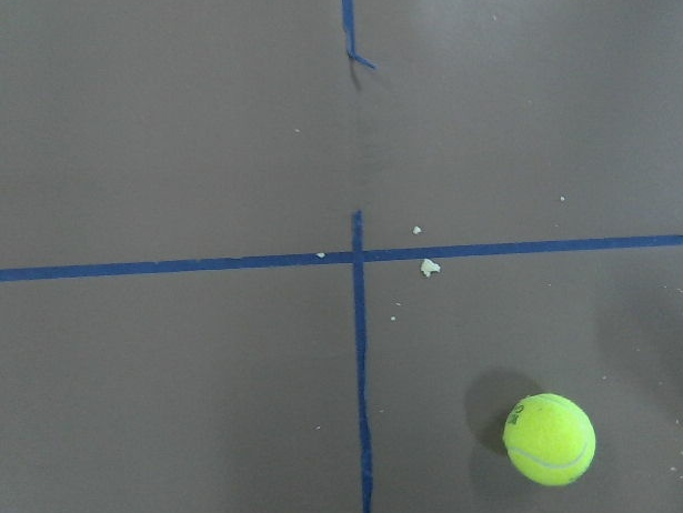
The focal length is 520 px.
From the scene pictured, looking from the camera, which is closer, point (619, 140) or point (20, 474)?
point (20, 474)

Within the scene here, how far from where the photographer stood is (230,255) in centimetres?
42.2

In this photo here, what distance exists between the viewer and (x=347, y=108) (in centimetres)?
43.7

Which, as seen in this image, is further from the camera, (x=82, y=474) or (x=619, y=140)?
(x=619, y=140)

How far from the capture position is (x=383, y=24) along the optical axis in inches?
17.46

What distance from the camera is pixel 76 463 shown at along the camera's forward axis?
402 millimetres

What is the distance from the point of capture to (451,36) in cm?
44.9

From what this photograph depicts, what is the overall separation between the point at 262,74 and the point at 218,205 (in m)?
0.116

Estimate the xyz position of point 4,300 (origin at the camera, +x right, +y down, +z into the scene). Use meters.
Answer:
(-0.265, 0.035, 0.405)

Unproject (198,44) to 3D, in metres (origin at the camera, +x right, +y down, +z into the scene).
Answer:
(-0.119, -0.175, 0.427)

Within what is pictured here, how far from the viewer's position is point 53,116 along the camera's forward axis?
1.357 feet

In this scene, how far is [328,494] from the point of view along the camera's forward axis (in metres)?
0.419

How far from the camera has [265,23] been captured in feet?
1.421

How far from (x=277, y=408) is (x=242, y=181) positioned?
0.614 feet

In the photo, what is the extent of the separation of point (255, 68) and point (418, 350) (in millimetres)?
272

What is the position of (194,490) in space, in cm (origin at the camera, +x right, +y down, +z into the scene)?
(-11.7, 18.6, 41.0)

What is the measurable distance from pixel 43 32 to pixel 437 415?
0.450 m

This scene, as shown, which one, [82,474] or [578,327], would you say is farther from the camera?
[578,327]

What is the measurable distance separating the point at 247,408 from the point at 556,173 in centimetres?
33.1

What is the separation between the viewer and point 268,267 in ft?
1.388

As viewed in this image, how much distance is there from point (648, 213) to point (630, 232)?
2.4cm
